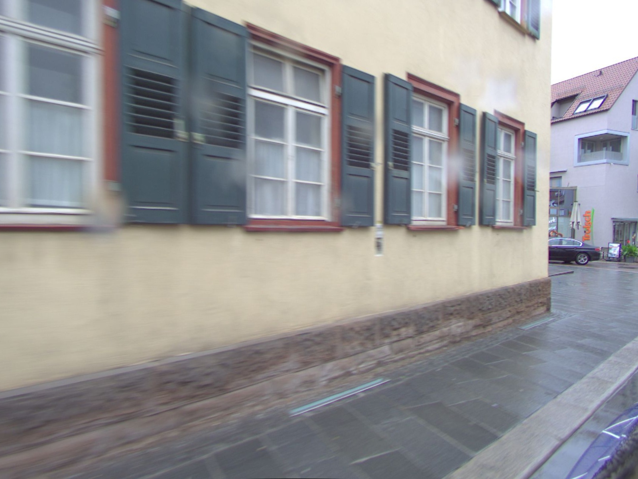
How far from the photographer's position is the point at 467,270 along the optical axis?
545 cm

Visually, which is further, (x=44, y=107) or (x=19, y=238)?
(x=44, y=107)

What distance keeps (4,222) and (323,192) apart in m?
2.51

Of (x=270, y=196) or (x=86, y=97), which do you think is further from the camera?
(x=270, y=196)

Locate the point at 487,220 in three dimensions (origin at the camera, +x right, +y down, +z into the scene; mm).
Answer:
(2386, -251, 5745)

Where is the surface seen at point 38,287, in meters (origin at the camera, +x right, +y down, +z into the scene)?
(-1.59, 0.27, 2.16)

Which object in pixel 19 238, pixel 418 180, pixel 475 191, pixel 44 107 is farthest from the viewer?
pixel 475 191

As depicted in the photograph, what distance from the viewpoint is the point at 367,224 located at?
159 inches

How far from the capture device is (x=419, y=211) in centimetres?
498

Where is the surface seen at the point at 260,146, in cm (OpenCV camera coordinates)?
(-50, -77, 336)

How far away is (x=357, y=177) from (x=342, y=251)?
2.31 ft

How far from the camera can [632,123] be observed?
3297cm

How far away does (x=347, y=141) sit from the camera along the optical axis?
3.78 meters

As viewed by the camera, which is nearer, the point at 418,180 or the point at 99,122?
the point at 99,122

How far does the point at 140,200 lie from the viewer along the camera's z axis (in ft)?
8.23

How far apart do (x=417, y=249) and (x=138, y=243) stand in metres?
3.13

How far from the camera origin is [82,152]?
2.44 metres

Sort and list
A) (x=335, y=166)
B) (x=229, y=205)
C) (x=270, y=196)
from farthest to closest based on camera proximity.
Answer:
(x=335, y=166), (x=270, y=196), (x=229, y=205)

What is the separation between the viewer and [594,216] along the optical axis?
33.1m

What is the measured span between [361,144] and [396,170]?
0.58 meters

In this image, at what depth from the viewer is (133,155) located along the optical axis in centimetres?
246

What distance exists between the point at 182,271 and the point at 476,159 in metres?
4.29

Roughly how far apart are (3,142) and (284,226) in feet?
6.50
